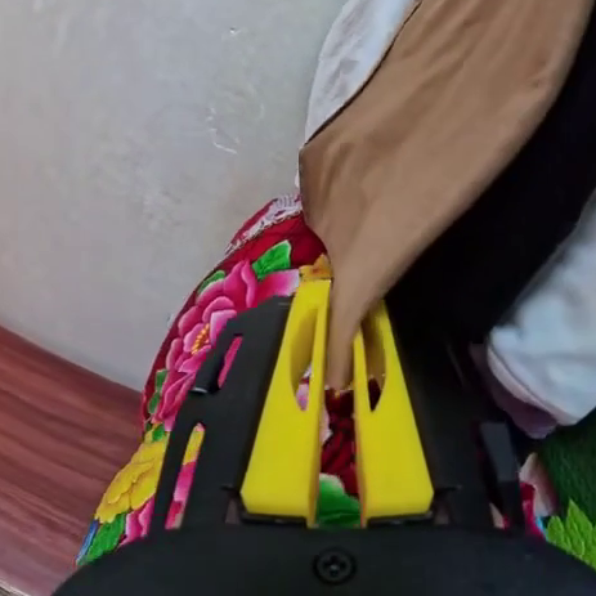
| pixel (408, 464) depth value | 6.7 cm |
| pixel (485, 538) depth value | 4.7 cm |
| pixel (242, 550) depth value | 5.1 cm |
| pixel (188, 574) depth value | 4.7 cm |
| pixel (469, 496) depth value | 5.9 cm |
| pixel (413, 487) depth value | 6.3 cm |
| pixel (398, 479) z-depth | 6.5 cm |
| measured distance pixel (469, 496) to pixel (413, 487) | 1.1 cm |
